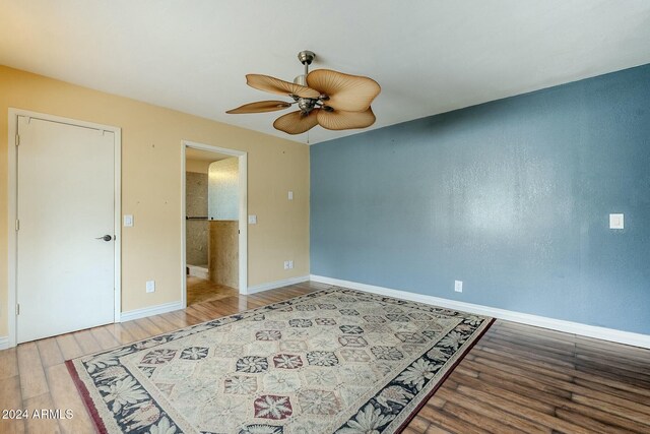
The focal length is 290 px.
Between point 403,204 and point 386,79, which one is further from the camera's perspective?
point 403,204

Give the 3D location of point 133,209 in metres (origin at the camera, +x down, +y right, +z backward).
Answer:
(-0.08, -2.10, -3.18)

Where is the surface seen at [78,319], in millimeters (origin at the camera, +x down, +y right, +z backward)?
(1013, -2433, -2859)

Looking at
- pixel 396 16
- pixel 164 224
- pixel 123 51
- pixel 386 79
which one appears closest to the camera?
pixel 396 16

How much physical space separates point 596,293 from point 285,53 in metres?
3.48

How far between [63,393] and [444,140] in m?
4.18

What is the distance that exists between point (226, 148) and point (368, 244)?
245 cm

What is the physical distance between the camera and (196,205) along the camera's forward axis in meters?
6.45

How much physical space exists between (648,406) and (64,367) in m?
3.89

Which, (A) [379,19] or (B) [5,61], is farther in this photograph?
(B) [5,61]

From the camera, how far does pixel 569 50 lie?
2258 mm

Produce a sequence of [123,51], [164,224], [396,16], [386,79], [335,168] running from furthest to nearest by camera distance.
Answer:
[335,168] → [164,224] → [386,79] → [123,51] → [396,16]

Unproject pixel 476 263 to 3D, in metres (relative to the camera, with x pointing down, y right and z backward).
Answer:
(0.55, 1.77, -3.38)

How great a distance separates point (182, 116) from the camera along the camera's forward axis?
3.57 metres

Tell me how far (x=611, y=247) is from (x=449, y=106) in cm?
210

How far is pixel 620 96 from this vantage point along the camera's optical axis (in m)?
2.58

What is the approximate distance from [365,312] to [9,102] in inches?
155

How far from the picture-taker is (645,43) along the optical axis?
2168 millimetres

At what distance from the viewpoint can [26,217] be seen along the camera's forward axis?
2.58 meters

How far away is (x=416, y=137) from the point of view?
388 cm

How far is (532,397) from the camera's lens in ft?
5.91

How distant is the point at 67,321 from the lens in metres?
2.80

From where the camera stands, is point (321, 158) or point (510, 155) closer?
point (510, 155)
